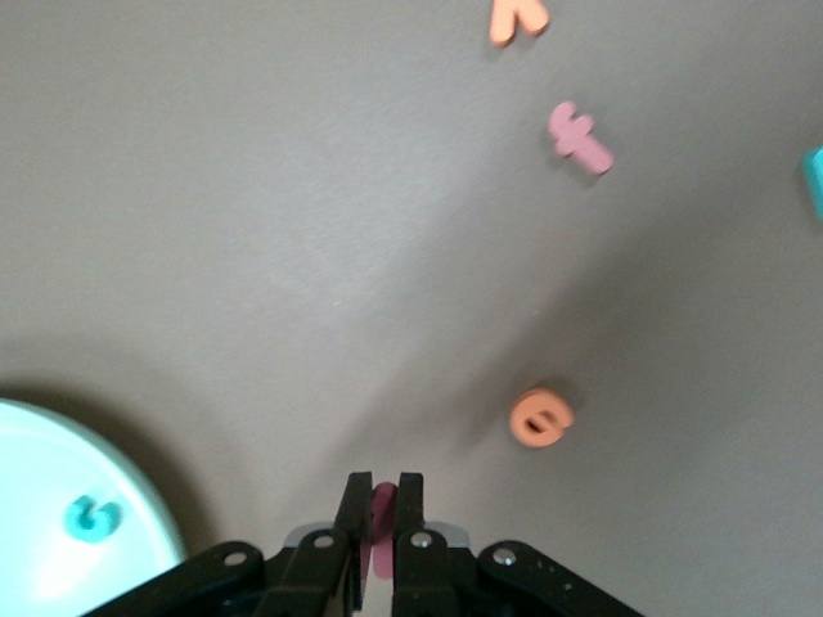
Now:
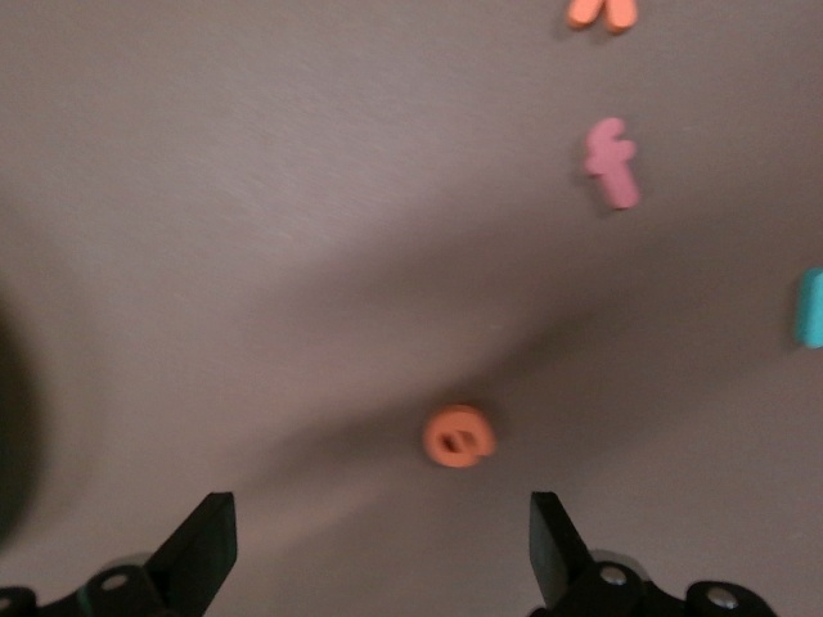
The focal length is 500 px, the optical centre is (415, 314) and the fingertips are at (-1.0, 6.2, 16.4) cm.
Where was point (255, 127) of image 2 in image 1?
[284, 229]
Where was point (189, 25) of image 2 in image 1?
[212, 174]
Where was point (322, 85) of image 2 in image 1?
[322, 176]
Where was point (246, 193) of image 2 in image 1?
[295, 282]
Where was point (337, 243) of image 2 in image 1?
[378, 293]
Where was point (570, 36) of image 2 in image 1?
[501, 53]
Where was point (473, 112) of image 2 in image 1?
[447, 146]
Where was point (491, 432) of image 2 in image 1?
[566, 405]
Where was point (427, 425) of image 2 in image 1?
[510, 416]
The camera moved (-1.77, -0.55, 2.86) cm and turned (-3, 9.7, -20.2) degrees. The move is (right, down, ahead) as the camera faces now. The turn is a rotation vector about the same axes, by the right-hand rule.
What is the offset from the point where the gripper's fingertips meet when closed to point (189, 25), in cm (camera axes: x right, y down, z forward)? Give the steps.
In image 1: (212, 174)
Lens distortion: small, but the point shifts too little to triangulate reliably
Depth ~ 17.9 cm
Right of the camera ~ -8.2 cm
Down from the camera ~ -10.5 cm
From the fingertips = (right, down, depth) - fingertips = (-8.2, -10.5, 17.9) - (-1.0, 6.2, 16.4) = (-7.2, -16.7, 1.5) cm
Between the fingers? no
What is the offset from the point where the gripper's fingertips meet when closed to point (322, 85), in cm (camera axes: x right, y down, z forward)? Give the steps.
In image 1: (322, 176)
Lens distortion: small
Without the rotation = (322, 176) rotated by (3, -9.7, 20.2) degrees = (293, 101)
Shift in x = 293 - 322 = -29 px
Pixels from centre = 293 - 415 = -122 px
Depth = (focal length * move right - pixels from centre * move ahead) / shift = (500 * (-1.77) - (-122) * 2.86) / (-29) = (-885 - (-348.92)) / (-29) = -536.08 / (-29) = 18.5 cm
Right of the camera = (x - centre x) * depth / focal length = (322 - 415) * 18.5 / 500 = -3.4 cm
Down from the camera = (y - centre y) * depth / focal length = (85 - 314) * 18.5 / 500 = -8.5 cm
From the fingertips = (right, down, depth) - fingertips = (-3.4, -8.5, 18.5) - (-1.0, 6.2, 16.4) = (-2.4, -14.7, 2.1) cm
Between the fingers? no
